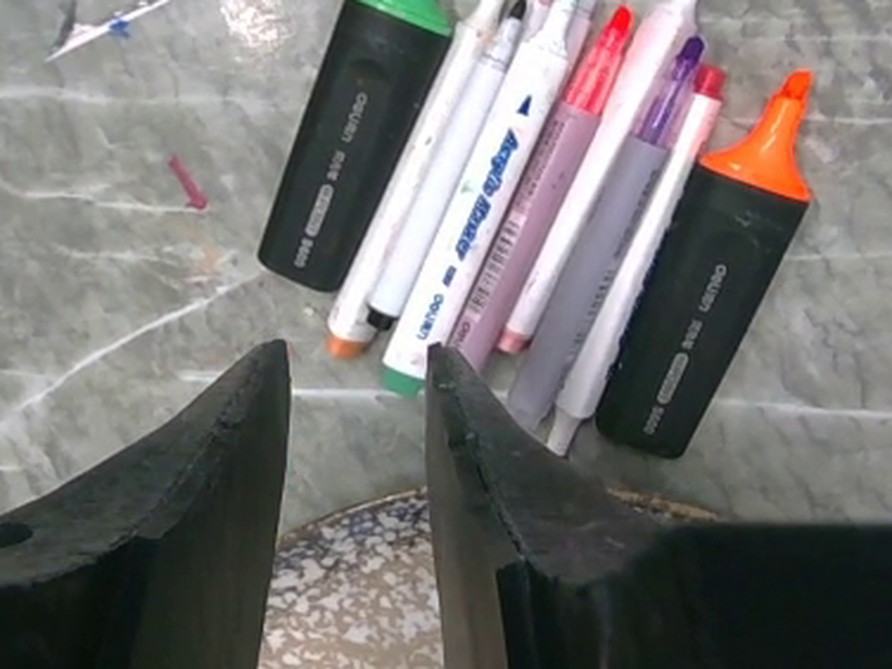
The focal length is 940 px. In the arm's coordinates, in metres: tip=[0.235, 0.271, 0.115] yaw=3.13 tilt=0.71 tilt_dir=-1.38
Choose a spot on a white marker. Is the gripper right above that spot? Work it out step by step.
White marker: pixel (492, 174)
Where the gripper would land: (425, 264)
Gap right in the picture ~ 0.016 m
Gap up in the picture ~ 0.022 m
Picture right, in the arm's axes = (cos(yaw), sin(yaw)) = (cos(3.13), sin(3.13)) = (-1.000, 0.012)
Picture up, in the arm's axes = (-sin(yaw), cos(yaw)) = (-0.012, -1.000)
Move = gap right * picture right + gap up * picture up = 0.016 * (-1.000, 0.012) + 0.022 * (-0.012, -1.000) = (-0.016, -0.022) m
Target = tip + move = (0.235, 0.271) + (-0.016, -0.022) = (0.219, 0.249) m
Distance to move = sqrt((-0.016)**2 + (-0.022)**2) = 0.027 m
Lined up (within 0.02 m)? 0.027 >= 0.02, so no
